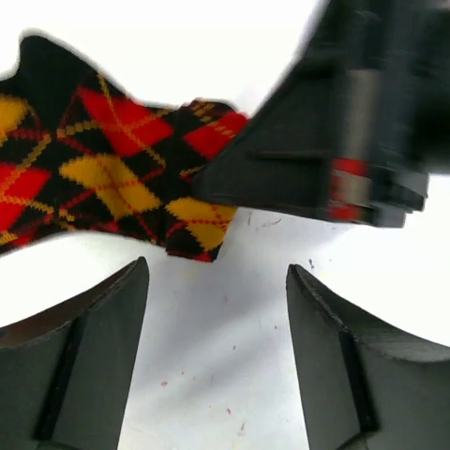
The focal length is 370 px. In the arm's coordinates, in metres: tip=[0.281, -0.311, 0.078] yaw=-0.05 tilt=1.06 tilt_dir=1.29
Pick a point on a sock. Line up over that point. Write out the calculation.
Sock: pixel (44, 150)
Where the gripper would land: (178, 272)
Gap right in the image ≈ -0.073 m
Gap up in the image ≈ 0.059 m
Image right, in the arm's axes = (cos(yaw), sin(yaw)) = (cos(-0.05), sin(-0.05)) = (0.999, -0.050)
Image up, in the arm's axes = (-sin(yaw), cos(yaw)) = (0.050, 0.999)
Move = gap right · image right + gap up · image up = -0.073 · (0.999, -0.050) + 0.059 · (0.050, 0.999) = (-0.070, 0.063) m
New position = tip + move = (0.281, -0.311) + (-0.070, 0.063) = (0.211, -0.248) m
Distance to move = √((-0.070)² + 0.063²) = 0.094 m
Lined up already (within 0.02 m)? 0.094 ≥ 0.02, so no
